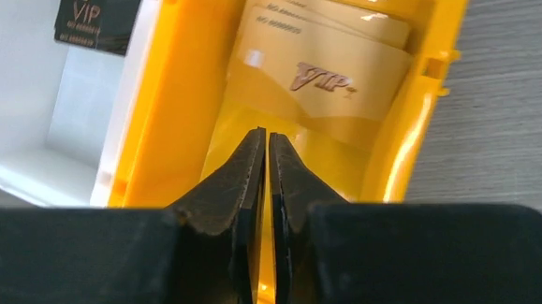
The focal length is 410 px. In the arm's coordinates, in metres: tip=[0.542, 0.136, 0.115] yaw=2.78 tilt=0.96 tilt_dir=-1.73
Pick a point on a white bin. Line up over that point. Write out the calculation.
White bin: pixel (34, 95)
Where the gripper would land: (308, 131)
Error right in the picture ≈ -0.180 m
Error up in the picture ≈ 0.021 m
Picture right, in the arm's axes = (cos(yaw), sin(yaw)) = (cos(2.78), sin(2.78)) = (-0.935, 0.354)
Picture up, in the arm's axes = (-sin(yaw), cos(yaw)) = (-0.354, -0.935)
Move = error right × picture right + error up × picture up = -0.180 × (-0.935, 0.354) + 0.021 × (-0.354, -0.935) = (0.161, -0.083) m
Target = tip + move = (0.542, 0.136) + (0.161, -0.083) = (0.703, 0.053) m
Length of the move = √(0.161² + (-0.083)²) = 0.181 m
Lined up before the move (within 0.02 m)? 0.181 ≥ 0.02, so no
